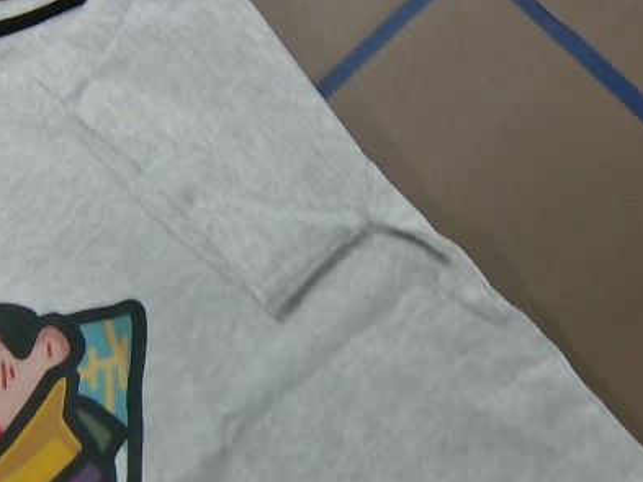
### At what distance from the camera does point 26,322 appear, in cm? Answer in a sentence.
The distance between the lens and point 26,322 is 39.6 centimetres.

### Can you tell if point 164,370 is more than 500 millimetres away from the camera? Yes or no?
No.

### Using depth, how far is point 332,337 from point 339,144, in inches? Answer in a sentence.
distance from point 332,337 to point 339,144 is roughly 3.7 inches

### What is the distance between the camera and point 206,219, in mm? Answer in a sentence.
Point 206,219 appears at a camera distance of 370 millimetres.

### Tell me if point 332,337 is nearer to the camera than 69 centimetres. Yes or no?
Yes.

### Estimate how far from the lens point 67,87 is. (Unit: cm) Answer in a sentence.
From the lens, point 67,87 is about 40.8 centimetres away.

